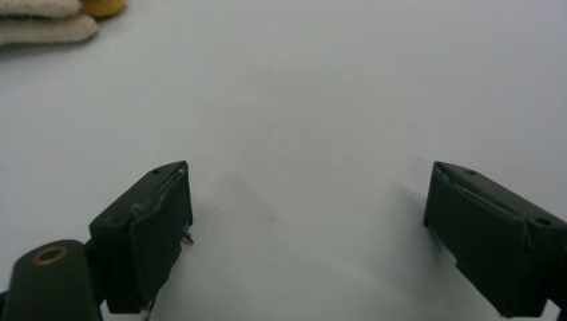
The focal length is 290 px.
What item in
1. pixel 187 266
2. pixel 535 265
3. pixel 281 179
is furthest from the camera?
pixel 281 179

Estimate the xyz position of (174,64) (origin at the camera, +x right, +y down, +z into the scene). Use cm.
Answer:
(-5.7, -5.0, 15.3)

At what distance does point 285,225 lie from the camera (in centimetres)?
11.5

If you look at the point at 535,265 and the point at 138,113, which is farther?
the point at 138,113

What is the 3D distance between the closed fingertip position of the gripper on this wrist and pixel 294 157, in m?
0.019

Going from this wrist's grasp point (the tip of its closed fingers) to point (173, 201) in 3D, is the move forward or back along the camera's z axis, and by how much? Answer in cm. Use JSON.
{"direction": "back", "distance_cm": 3.4}

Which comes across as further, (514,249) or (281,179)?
(281,179)

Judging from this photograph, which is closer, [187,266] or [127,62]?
[187,266]

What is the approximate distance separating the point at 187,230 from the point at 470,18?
19.5cm

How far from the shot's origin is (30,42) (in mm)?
154

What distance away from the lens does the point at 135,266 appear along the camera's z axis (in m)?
0.060

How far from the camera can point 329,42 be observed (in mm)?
162

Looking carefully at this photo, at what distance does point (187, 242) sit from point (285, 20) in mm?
135

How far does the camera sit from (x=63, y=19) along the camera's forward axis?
0.154 metres

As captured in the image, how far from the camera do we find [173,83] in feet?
0.481

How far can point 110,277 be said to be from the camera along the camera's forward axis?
0.061 metres

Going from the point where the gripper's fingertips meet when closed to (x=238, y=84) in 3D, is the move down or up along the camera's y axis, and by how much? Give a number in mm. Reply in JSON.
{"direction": "up", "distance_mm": 45}

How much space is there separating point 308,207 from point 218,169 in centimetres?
4.2

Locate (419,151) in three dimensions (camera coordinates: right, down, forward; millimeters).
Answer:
(62, -4, 131)

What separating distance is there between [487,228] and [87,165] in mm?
145

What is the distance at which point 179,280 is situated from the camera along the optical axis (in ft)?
0.340

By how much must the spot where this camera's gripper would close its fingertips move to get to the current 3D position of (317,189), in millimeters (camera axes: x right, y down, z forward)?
(6, 6, 10)

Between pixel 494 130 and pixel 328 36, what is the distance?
0.096 metres

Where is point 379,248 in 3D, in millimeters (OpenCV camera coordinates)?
(37, 34, 111)

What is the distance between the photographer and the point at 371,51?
15.9cm

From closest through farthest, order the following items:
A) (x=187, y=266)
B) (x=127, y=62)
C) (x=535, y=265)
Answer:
(x=535, y=265) → (x=187, y=266) → (x=127, y=62)

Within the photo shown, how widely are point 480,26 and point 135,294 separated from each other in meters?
0.212
